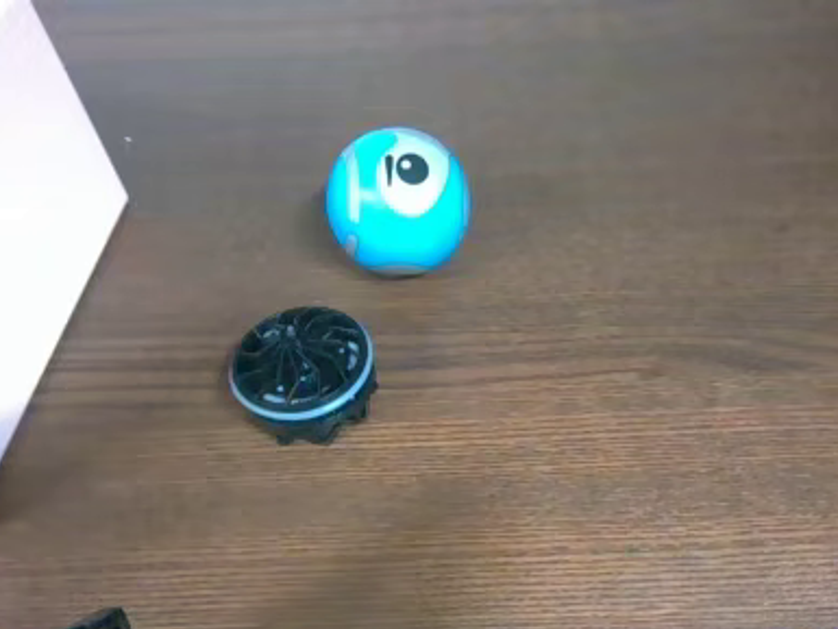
Q: will need to grip the smooth blue ball, how wide is it
A: 57 mm
Q: distance camera the smooth blue ball
A: 272 mm
